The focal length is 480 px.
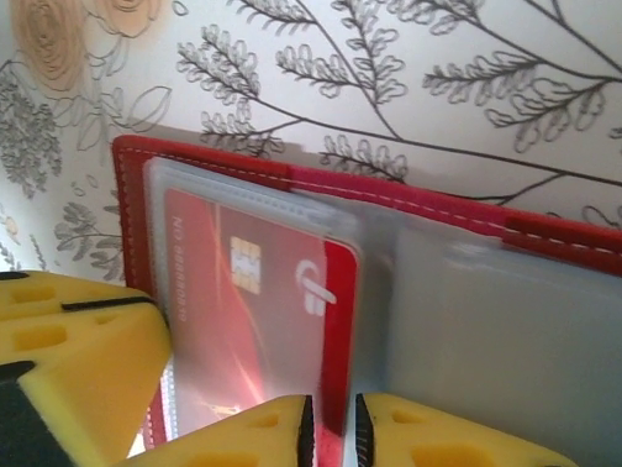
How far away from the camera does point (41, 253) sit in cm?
18.6

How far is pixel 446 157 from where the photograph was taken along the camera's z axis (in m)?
0.08

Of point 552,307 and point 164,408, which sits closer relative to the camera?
point 552,307

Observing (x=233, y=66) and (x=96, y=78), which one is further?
(x=96, y=78)

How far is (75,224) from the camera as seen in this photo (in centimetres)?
16.3

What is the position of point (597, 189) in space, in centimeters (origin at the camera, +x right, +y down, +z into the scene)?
(4.1, -0.6, 6.7)

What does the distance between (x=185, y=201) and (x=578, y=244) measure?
0.08 metres

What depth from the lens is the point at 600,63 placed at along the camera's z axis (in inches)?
2.45

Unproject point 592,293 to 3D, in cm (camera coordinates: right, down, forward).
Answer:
(3.9, 0.8, 6.5)

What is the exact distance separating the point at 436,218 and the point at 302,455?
0.142ft

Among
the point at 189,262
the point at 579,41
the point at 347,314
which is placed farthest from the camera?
the point at 189,262

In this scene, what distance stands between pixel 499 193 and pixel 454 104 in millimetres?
16

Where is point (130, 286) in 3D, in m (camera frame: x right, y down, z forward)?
(-0.051, 0.015, 0.137)

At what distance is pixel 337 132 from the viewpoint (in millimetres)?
91

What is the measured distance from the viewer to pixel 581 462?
7.3cm

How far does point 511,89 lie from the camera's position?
0.07m

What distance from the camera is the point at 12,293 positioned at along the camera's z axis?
4.80 inches

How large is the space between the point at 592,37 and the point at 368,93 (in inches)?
1.39

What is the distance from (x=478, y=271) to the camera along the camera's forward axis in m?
0.07

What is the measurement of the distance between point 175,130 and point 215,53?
2.3 centimetres

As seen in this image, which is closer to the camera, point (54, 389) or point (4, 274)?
point (54, 389)

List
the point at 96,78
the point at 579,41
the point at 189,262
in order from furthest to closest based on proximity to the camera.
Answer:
the point at 96,78 > the point at 189,262 > the point at 579,41
